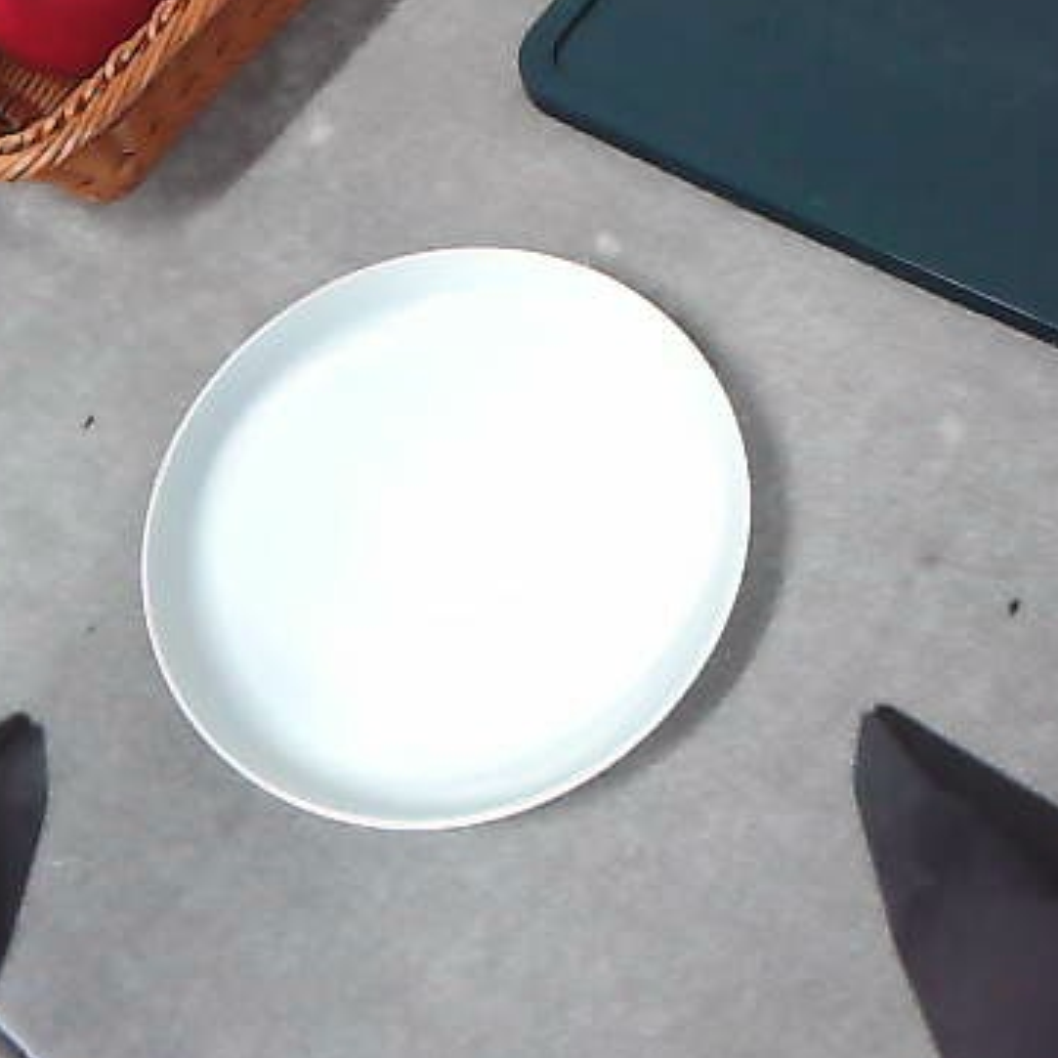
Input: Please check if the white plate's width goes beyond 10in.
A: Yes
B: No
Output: B: No
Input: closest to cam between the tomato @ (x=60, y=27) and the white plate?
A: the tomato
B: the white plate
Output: B: the white plate
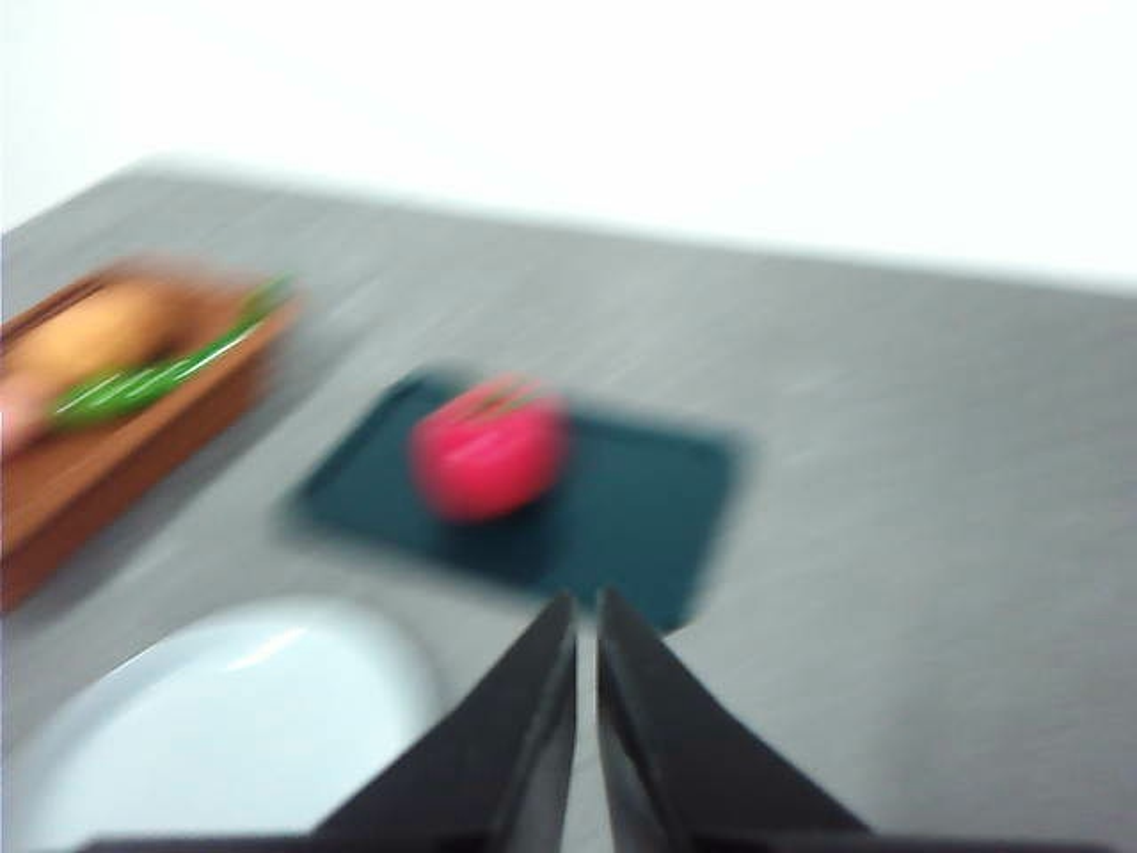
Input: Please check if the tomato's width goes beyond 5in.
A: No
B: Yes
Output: A: No
